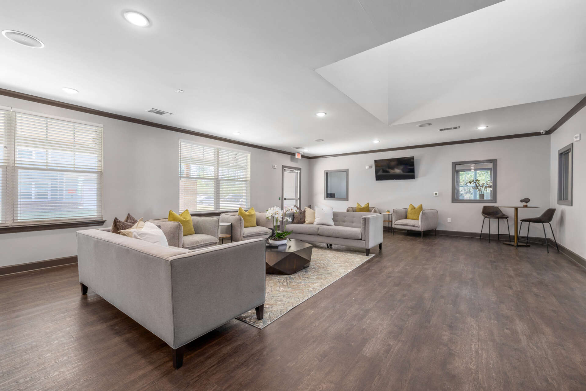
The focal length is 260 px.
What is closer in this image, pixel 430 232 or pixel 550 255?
pixel 550 255

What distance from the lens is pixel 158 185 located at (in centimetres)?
511

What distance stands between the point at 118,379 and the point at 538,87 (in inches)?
217

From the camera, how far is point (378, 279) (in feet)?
11.1

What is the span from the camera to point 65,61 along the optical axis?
9.00ft

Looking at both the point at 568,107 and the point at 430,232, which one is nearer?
the point at 568,107

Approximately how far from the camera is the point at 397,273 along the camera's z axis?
3.67m

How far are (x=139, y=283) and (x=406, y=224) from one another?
654 cm

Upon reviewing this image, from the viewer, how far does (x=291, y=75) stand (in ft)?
9.86

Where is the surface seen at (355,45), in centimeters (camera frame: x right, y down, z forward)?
(57, -137, 237)

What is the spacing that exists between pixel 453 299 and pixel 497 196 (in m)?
5.07

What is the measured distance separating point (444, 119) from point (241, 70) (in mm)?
3917

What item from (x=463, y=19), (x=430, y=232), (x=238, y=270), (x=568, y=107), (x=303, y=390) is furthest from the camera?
(x=430, y=232)

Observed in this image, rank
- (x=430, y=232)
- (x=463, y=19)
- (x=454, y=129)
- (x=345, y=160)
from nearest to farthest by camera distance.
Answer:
(x=463, y=19), (x=454, y=129), (x=430, y=232), (x=345, y=160)

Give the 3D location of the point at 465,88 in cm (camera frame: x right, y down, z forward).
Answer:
(271, -168, 405)

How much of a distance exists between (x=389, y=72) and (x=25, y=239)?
18.7ft

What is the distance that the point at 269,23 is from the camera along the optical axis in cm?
210

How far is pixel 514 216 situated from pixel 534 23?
4.64 meters

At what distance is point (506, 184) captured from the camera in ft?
20.7

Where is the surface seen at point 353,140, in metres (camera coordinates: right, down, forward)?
(1.59, -1.43, 6.76)

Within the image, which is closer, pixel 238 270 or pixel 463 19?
pixel 238 270

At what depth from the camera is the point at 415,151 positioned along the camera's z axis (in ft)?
24.8

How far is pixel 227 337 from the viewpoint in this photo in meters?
2.00
